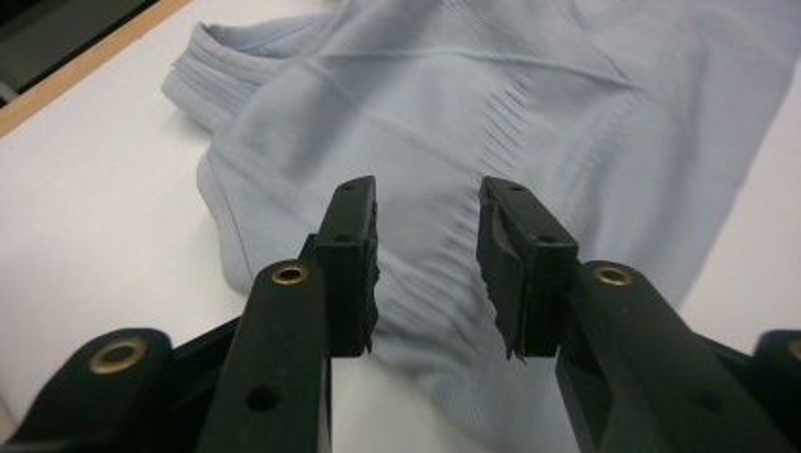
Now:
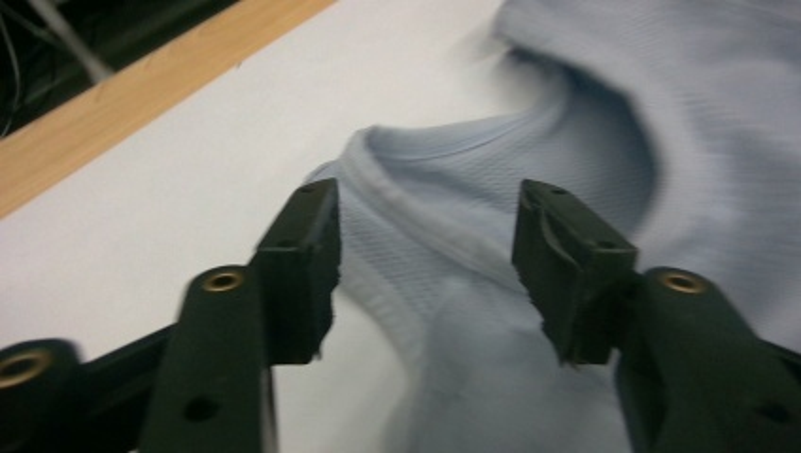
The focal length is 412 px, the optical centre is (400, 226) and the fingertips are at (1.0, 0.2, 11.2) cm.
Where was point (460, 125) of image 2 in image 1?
[278, 21]
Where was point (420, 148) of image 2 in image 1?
[254, 38]
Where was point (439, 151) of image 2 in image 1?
[272, 35]
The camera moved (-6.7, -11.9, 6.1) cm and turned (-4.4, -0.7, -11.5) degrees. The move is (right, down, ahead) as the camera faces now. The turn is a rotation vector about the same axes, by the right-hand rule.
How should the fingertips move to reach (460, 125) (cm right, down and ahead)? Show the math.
In image 1: (278, 21)
Lens distortion: small
Without the rotation = (278, 21) rotated by (4.4, 0.7, 11.5) degrees = (326, -40)
Parallax in y = -40 - 125 = -165 px
Pixels from centre = -40 - 226 = -266 px
Depth = (focal length × move down - pixels from centre × move ahead) / parallax = (412 × (-11.9) - (-266) × 6.1) / (-165) = (-4902.8 - (-1622.6)) / (-165) = -3280.2 / (-165) = 19.9 cm
Right of the camera = (x - centre x) × depth / focal length = (460 - 400) × 19.9 / 412 = 2.9 cm
Down from the camera = (y - centre y) × depth / focal length = (125 - 226) × 19.9 / 412 = -4.9 cm
Offset = (right, down, depth) - fingertips = (2.9, -4.9, 19.9) - (1.0, 0.2, 11.2) = (1.9, -5.1, 8.7) cm
Between the fingers? no
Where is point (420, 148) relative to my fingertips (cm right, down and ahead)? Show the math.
In image 1: (254, 38)
Lens distortion: small
Without the rotation = (254, 38) rotated by (4.4, 0.7, 11.5) degrees = (299, -27)
Parallax in y = -27 - 148 = -175 px
Pixels from centre = -27 - 226 = -253 px
Depth = (focal length × move down - pixels from centre × move ahead) / parallax = (412 × (-11.9) - (-253) × 6.1) / (-175) = (-4902.8 - (-1543.3)) / (-175) = -3359.5 / (-175) = 19.2 cm
Right of the camera = (x - centre x) × depth / focal length = (420 - 400) × 19.2 / 412 = 0.9 cm
Down from the camera = (y - centre y) × depth / focal length = (148 - 226) × 19.2 / 412 = -3.6 cm
Offset = (right, down, depth) - fingertips = (0.9, -3.6, 19.2) - (1.0, 0.2, 11.2) = (-0.1, -3.8, 8.0) cm
Between the fingers? no
